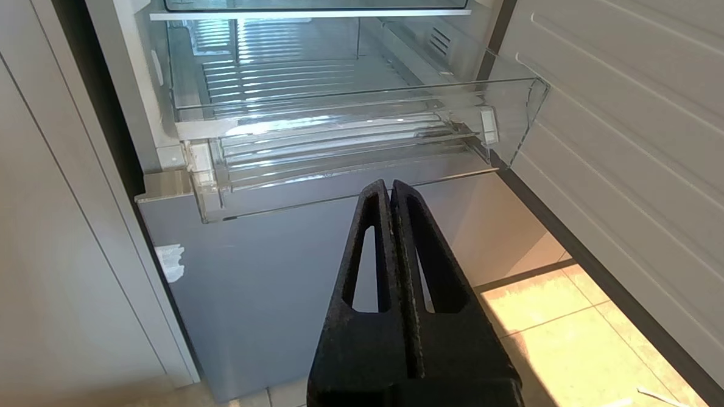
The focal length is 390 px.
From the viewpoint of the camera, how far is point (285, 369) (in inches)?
42.00

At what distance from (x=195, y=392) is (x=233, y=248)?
0.68 meters

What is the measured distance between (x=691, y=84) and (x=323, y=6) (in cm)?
42.5

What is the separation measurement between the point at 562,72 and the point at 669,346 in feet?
1.09

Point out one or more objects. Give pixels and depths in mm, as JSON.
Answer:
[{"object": "tan floor tiles", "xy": [549, 326], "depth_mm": 1397}]

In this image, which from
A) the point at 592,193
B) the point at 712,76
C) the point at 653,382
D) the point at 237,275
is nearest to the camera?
the point at 712,76

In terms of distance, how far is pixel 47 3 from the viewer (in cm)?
42.6

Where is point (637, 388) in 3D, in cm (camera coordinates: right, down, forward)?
(88.7, 59.8, 127.6)

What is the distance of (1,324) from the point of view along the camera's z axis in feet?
2.31

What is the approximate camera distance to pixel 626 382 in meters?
1.28

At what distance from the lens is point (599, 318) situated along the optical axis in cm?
144.8

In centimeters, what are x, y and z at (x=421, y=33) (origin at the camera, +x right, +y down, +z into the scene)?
(9.4, -27.4, 63.4)

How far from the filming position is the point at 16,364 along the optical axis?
0.79 metres

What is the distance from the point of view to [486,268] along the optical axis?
4.173 ft

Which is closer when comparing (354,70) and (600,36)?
(600,36)

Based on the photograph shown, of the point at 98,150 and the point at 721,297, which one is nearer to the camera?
the point at 721,297

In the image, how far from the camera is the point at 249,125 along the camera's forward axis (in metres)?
0.38

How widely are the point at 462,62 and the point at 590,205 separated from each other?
0.33 meters
